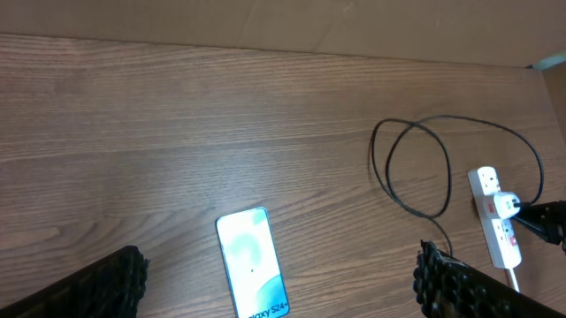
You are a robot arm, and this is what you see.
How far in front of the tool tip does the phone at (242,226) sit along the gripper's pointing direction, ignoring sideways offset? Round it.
26 cm
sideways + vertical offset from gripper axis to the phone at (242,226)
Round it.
left by 6 cm and down by 20 cm
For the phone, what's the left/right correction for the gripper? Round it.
left by 6 cm
